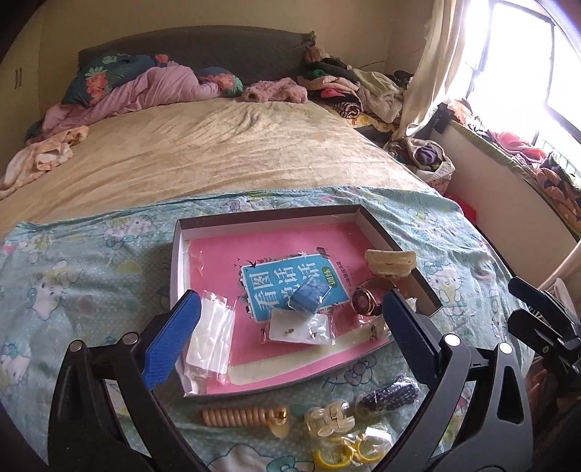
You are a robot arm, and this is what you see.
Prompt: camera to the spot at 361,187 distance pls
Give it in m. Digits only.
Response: 0.490

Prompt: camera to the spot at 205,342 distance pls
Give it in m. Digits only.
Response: 0.174

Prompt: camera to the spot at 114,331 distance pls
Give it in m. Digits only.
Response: 0.173

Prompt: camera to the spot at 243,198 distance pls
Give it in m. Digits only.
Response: 0.391

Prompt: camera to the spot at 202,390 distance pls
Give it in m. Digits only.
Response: 0.145

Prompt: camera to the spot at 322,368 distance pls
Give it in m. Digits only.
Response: 0.191

